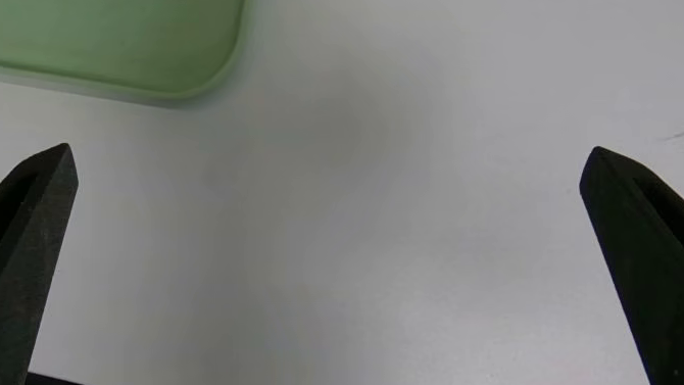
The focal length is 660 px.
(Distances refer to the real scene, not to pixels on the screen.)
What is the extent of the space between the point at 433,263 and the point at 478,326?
1.33 inches

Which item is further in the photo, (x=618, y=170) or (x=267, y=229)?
(x=267, y=229)

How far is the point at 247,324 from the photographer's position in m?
0.307

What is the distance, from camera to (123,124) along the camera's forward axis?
31.3 cm

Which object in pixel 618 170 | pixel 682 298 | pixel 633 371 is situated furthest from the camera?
pixel 633 371

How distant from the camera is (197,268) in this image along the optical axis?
0.309 metres

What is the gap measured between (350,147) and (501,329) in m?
0.105

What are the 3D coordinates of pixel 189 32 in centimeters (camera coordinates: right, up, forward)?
(-7.3, 7.7, 31.2)

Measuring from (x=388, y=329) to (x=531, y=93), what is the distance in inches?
4.85

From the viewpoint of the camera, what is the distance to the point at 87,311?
0.311 meters

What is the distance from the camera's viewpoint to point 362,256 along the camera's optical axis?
306mm

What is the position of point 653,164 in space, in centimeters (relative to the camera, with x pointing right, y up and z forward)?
(13.4, 1.2, 30.2)

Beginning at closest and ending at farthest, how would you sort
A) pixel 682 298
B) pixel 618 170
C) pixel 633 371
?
1. pixel 682 298
2. pixel 618 170
3. pixel 633 371

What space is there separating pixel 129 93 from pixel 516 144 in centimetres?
18.1

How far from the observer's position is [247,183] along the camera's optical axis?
1.016 ft

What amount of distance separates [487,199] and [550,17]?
8.5cm

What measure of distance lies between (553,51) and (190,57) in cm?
16.6

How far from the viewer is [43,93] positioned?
315 millimetres

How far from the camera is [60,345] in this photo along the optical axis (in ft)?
1.019

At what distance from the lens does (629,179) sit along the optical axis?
0.343 ft

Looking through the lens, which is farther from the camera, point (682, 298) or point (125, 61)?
point (125, 61)

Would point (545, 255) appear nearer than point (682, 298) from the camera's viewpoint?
No

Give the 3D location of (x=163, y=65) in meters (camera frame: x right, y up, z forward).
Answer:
(-0.086, 0.061, 0.312)
